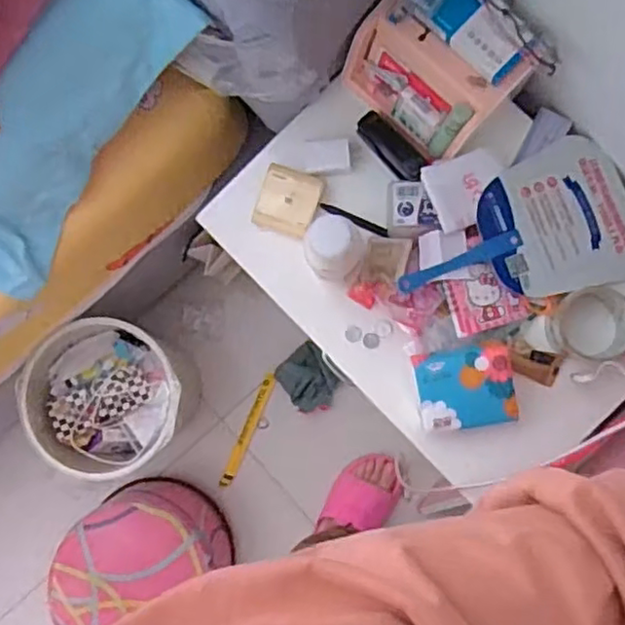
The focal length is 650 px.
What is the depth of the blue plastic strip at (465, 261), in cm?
72.1
